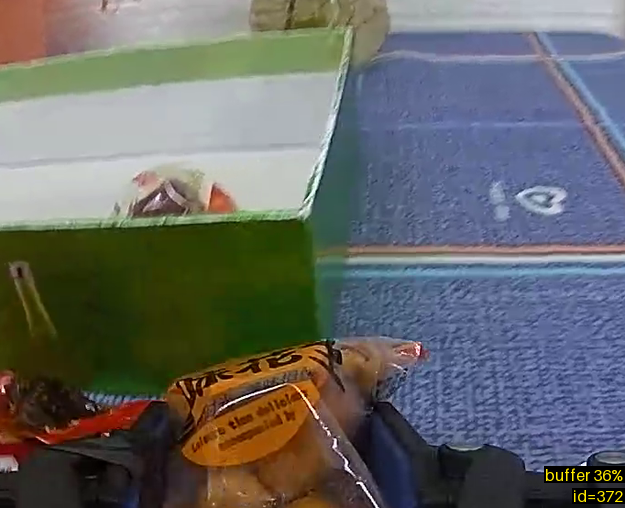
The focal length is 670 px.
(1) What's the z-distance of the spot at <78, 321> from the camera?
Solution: It's roughly 21.3 cm from the lens.
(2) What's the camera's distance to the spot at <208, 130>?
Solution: It's about 39.5 cm away.
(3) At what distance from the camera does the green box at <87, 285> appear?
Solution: Approximately 20.4 cm.
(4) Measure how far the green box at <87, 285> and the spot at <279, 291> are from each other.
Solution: That's roughly 6.0 cm.
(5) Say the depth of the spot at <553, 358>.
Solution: The spot at <553, 358> sits about 22.7 cm away.
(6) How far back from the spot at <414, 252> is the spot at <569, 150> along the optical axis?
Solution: by 7.5 cm
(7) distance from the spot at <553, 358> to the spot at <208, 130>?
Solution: Roughly 24.7 cm in a straight line.
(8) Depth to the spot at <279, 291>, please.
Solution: Looks like 19.8 cm.
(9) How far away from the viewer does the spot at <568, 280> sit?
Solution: 26.5 cm, roughly.
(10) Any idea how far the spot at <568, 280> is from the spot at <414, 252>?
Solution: They're about 6.8 cm apart.
